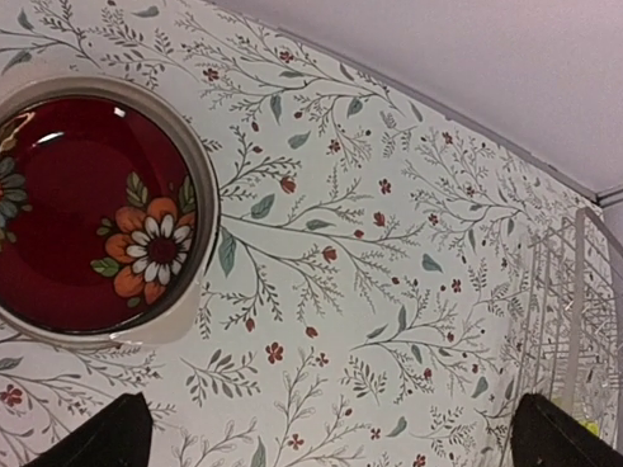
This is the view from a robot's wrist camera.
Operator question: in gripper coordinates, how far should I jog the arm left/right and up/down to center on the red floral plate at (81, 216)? Move the gripper 161 millimetres to the left and 27 millimetres down.
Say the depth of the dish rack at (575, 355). Looks like 387 millimetres.
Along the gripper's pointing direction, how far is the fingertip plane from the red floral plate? Approx. 158 millimetres.
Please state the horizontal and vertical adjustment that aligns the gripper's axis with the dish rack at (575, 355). The alignment correction needed for the dish rack at (575, 355) in the end effector's frame is 258 millimetres to the right and 223 millimetres down.
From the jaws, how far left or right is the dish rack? Close to 258 millimetres to the right.
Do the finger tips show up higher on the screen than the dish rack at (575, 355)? No.
